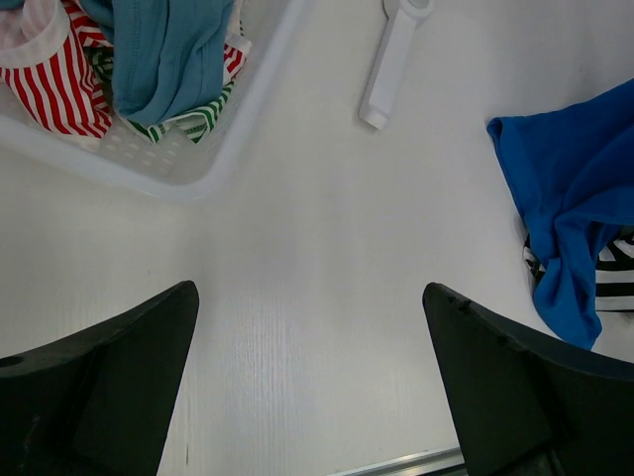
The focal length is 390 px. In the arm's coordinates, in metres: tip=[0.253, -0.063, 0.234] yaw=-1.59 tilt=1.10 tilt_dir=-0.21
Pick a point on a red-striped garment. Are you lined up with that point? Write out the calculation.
Red-striped garment: pixel (47, 71)
Spot straight below the gripper: (228, 306)
Error right in the image ~ -0.143 m
Error up in the image ~ 0.150 m
Image right, in the arm's axes = (cos(yaw), sin(yaw)) = (cos(-1.59), sin(-1.59)) = (-0.019, -1.000)
Image up, in the arm's axes = (-sin(yaw), cos(yaw)) = (1.000, -0.019)
Move = error right * image right + error up * image up = -0.143 * (-0.019, -1.000) + 0.150 * (1.000, -0.019) = (0.153, 0.140) m
Target = tip + move = (0.253, -0.063) + (0.153, 0.140) = (0.406, 0.077) m
Distance to move = sqrt(0.153**2 + 0.140**2) = 0.207 m
Lined up (within 0.02 m)? 0.207 >= 0.02, so no
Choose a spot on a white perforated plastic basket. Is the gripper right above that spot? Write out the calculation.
White perforated plastic basket: pixel (174, 169)
Spot straight below the gripper: (228, 306)
Error right in the image ~ -0.057 m
Error up in the image ~ 0.123 m
Image right, in the arm's axes = (cos(yaw), sin(yaw)) = (cos(-1.59), sin(-1.59)) = (-0.019, -1.000)
Image up, in the arm's axes = (-sin(yaw), cos(yaw)) = (1.000, -0.019)
Move = error right * image right + error up * image up = -0.057 * (-0.019, -1.000) + 0.123 * (1.000, -0.019) = (0.124, 0.055) m
Target = tip + move = (0.253, -0.063) + (0.124, 0.055) = (0.377, -0.008) m
Distance to move = sqrt(0.124**2 + 0.055**2) = 0.136 m
Lined up (within 0.02 m)? 0.136 >= 0.02, so no
